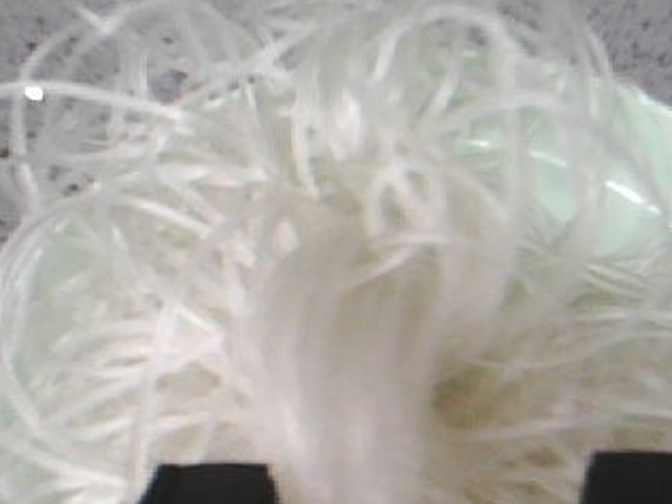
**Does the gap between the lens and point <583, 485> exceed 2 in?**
Yes.

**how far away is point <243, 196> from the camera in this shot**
Its depth is about 0.160 m.

